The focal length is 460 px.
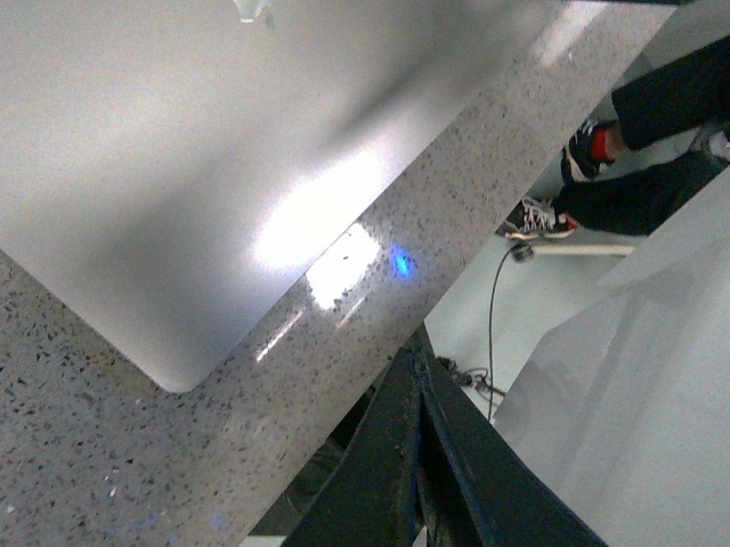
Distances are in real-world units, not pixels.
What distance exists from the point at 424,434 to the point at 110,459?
0.14 m

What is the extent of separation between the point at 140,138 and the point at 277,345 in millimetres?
97

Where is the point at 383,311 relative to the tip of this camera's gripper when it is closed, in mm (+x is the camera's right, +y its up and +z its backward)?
(-1, 3, -120)

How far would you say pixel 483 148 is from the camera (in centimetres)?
25.5

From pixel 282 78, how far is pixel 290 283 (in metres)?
0.08

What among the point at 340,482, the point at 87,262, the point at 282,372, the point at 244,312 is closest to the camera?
the point at 340,482

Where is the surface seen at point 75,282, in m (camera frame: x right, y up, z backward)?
(-0.096, -0.001, -0.149)

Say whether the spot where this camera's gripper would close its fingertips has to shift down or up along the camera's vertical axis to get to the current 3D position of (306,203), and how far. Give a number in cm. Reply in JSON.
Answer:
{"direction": "up", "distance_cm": 5.0}

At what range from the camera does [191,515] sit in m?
0.18

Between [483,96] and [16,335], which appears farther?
[483,96]

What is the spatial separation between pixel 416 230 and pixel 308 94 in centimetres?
8.5

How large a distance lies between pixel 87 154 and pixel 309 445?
14.4 cm

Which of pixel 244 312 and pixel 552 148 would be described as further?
pixel 552 148

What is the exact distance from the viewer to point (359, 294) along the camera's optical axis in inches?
8.57

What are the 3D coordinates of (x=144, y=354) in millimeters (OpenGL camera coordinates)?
(-77, -26, -157)

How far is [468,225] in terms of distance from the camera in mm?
246

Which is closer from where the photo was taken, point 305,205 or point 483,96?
point 305,205

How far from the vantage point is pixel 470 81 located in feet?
0.78

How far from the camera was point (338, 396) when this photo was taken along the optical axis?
0.687ft

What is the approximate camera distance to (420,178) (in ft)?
0.78

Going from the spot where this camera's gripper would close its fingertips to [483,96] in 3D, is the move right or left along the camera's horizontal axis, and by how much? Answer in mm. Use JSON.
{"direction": "right", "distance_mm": 57}

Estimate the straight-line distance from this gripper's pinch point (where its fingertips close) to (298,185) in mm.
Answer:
108

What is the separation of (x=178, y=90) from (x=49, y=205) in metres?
0.06

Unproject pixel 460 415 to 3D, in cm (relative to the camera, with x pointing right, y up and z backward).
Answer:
(1.6, -2.3, -7.6)

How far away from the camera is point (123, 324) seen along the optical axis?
6.10 inches

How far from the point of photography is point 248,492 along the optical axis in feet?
0.62

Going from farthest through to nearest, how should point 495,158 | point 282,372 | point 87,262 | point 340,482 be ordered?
point 495,158 → point 282,372 → point 87,262 → point 340,482
